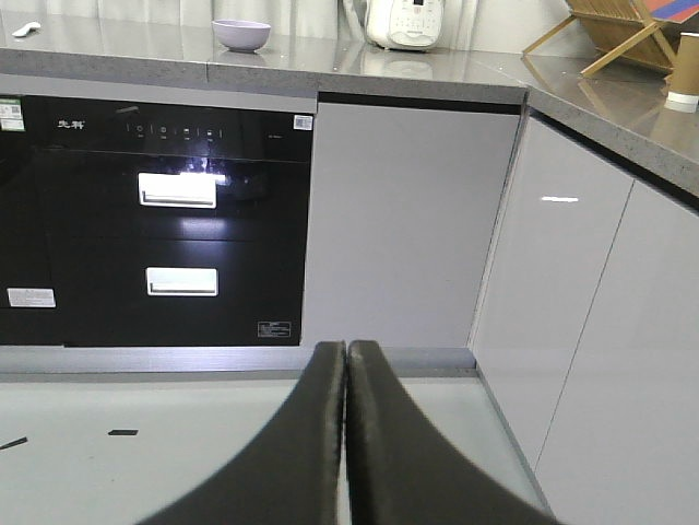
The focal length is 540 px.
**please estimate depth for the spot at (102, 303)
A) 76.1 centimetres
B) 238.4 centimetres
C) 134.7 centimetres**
C) 134.7 centimetres

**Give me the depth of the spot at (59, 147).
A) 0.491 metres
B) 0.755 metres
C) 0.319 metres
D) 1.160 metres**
D) 1.160 metres

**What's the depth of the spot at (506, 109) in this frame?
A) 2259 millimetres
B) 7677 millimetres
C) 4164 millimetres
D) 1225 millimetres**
D) 1225 millimetres

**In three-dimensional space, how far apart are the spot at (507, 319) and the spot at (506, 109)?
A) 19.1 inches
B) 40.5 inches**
A) 19.1 inches

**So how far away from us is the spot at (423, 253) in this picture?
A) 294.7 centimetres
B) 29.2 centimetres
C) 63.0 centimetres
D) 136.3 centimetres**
D) 136.3 centimetres

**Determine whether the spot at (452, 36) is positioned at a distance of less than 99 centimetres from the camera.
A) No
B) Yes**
A) No

